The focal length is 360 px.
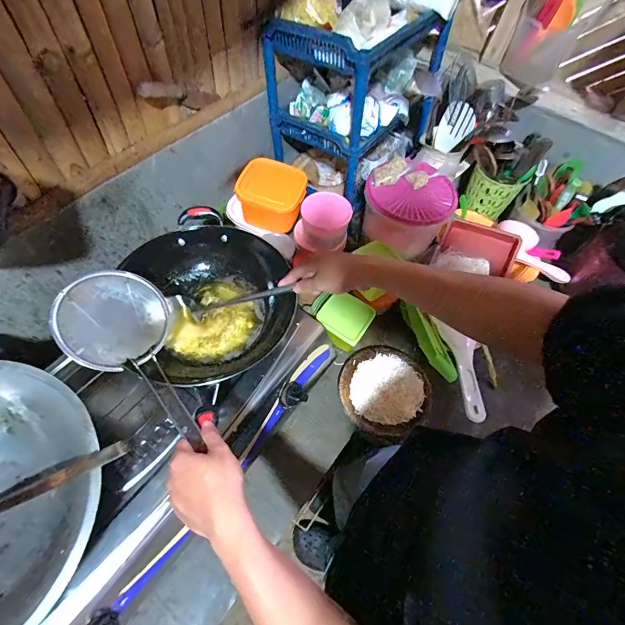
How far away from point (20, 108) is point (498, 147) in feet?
2.92

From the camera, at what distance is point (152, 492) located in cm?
54.7

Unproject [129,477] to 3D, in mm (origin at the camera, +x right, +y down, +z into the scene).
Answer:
(-278, 251, 540)

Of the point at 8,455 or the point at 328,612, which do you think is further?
the point at 8,455

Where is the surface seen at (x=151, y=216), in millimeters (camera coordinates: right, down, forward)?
(-350, -208, 774)

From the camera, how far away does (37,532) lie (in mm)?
477

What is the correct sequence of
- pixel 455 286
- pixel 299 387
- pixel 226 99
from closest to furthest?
1. pixel 455 286
2. pixel 299 387
3. pixel 226 99

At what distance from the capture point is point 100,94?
0.56 meters

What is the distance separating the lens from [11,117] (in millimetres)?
497

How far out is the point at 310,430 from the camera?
2.335 feet

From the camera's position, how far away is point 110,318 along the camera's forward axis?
0.52 meters

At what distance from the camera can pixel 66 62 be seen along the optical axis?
0.51 metres

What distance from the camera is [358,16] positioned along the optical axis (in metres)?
0.64

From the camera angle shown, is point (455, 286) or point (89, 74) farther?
point (89, 74)

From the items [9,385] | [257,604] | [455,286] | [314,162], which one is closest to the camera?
[257,604]

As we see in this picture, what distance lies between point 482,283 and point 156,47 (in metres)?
0.65

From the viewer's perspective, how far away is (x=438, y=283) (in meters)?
0.44

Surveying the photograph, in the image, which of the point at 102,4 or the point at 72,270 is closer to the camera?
the point at 102,4

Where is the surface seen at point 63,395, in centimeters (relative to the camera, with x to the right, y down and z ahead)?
(-33.6, 11.2, 48.0)

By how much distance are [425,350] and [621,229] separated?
0.55 m

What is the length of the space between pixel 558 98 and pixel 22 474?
1.25 m

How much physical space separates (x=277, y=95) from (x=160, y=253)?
487mm

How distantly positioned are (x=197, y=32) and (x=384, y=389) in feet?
2.47
